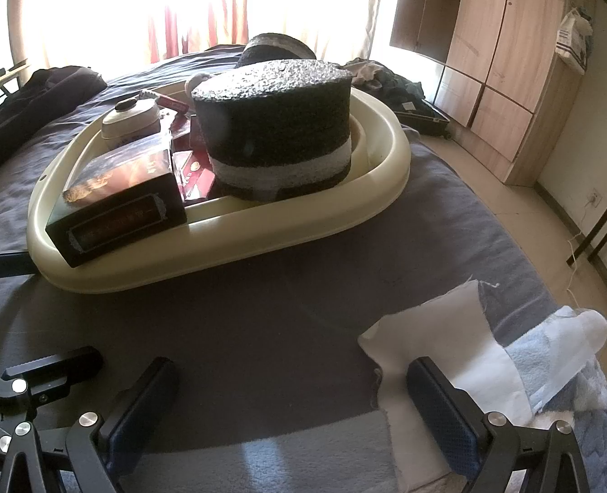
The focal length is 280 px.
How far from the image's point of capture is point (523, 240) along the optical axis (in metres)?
0.943

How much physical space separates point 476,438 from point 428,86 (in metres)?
2.076

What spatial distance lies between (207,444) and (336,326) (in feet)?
0.259

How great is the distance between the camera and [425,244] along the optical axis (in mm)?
163

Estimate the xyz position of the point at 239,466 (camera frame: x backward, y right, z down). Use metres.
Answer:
(-0.078, -0.023, 0.080)

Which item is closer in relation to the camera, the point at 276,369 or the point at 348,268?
the point at 276,369

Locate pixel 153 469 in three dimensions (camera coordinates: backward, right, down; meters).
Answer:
(-0.070, -0.058, 0.084)

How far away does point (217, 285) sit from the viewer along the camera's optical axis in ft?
0.462

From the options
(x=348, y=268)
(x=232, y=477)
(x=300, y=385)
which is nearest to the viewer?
(x=232, y=477)

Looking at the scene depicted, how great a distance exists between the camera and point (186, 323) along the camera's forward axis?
0.407ft

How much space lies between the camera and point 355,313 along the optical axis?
0.438 feet

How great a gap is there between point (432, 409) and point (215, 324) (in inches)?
4.01

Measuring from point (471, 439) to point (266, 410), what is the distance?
7.9 cm

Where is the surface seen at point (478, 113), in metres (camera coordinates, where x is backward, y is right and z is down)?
(-1.260, 1.004, -0.799)

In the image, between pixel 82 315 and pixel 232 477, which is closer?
pixel 232 477

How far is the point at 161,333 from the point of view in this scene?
0.119m

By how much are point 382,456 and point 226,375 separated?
0.074 metres

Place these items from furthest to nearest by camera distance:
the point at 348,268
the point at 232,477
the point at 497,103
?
the point at 497,103 > the point at 348,268 > the point at 232,477

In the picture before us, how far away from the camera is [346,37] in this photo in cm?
151.6

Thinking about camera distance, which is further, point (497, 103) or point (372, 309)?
point (497, 103)

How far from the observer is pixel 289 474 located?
0.253ft

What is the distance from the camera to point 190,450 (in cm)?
8.3

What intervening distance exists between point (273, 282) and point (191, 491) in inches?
4.20
